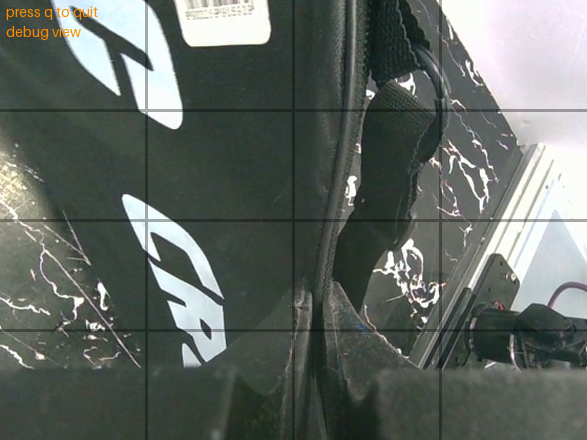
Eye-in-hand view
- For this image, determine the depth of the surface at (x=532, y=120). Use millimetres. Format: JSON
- {"answer_mm": 605}
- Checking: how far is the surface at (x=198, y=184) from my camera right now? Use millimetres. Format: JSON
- {"answer_mm": 173}
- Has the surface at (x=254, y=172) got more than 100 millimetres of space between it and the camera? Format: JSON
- {"answer": true}
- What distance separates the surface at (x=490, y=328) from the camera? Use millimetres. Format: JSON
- {"answer_mm": 500}
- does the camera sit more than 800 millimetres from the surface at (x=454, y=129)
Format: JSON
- {"answer": false}
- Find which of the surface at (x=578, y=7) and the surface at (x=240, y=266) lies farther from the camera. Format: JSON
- {"answer": "surface at (x=578, y=7)"}
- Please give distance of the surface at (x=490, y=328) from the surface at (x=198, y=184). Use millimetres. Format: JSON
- {"answer_mm": 440}
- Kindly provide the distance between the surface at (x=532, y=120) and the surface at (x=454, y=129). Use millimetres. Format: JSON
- {"answer_mm": 163}
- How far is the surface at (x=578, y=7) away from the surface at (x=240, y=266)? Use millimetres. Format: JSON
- {"answer_mm": 500}
